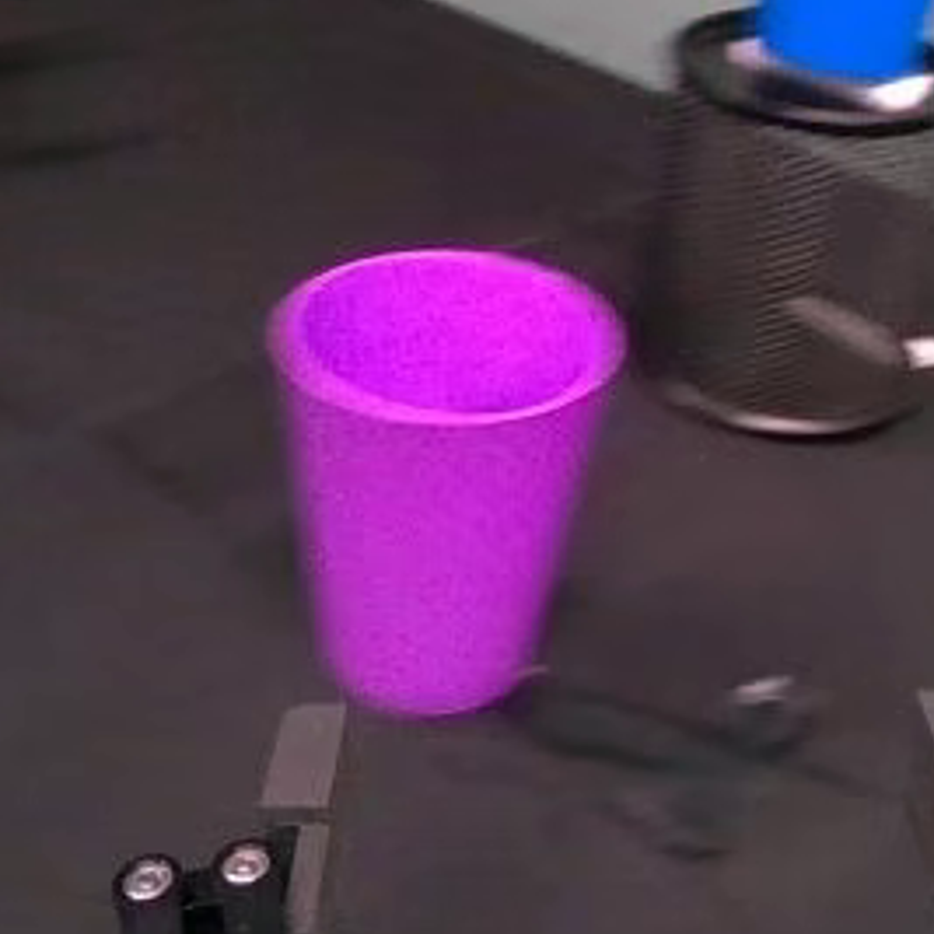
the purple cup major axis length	9.7 centimeters.
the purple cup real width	5.5 centimeters.
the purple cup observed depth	24.4 centimeters.
